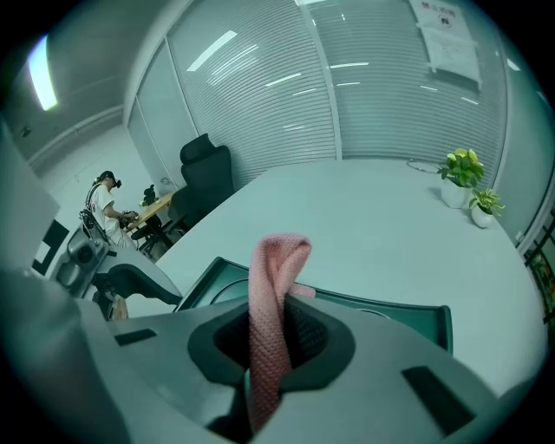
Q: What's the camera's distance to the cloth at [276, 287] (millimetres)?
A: 90 millimetres
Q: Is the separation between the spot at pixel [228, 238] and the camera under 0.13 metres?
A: No
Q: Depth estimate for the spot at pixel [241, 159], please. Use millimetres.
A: 888 millimetres
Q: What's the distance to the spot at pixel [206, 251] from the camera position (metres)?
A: 0.292 metres
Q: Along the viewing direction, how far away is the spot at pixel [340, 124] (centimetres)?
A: 52.4 centimetres
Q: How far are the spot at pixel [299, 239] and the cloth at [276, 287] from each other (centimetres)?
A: 3.9 centimetres
